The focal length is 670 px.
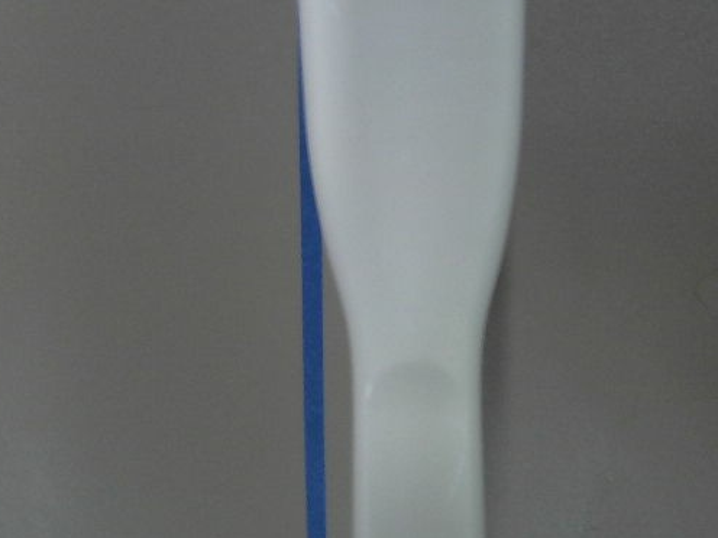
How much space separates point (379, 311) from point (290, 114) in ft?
0.593

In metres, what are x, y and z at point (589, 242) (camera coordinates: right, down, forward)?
(0.088, -0.010, 0.256)

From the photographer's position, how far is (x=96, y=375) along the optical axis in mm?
340

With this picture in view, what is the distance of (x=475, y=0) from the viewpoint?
118mm

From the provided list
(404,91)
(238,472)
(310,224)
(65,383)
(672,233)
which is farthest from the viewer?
(65,383)

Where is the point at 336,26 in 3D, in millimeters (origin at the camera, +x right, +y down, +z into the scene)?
(-4, -44, 122)

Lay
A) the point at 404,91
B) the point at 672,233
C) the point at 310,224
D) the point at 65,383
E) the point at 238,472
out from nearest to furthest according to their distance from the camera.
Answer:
the point at 404,91 < the point at 672,233 < the point at 310,224 < the point at 238,472 < the point at 65,383

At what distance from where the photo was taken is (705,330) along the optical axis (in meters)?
0.248

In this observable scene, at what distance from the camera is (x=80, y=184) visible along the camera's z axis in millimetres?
327

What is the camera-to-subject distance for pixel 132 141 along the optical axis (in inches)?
12.38

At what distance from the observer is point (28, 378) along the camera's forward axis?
0.355 metres

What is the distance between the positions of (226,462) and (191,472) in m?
0.021

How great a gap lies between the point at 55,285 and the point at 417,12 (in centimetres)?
28.3

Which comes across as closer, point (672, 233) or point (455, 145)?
point (455, 145)

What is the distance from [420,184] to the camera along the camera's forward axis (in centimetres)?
12.1

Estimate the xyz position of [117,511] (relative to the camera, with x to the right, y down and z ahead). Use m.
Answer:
(-0.126, 0.127, 0.348)

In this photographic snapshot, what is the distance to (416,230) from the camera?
122 millimetres

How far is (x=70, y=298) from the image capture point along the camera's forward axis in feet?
1.111

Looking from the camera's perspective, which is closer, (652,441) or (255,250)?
(652,441)

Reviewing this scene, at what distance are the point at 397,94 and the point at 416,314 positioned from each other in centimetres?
4.0

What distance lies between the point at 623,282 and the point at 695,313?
0.027 m

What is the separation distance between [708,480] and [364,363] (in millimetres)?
192

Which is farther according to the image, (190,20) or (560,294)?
(190,20)
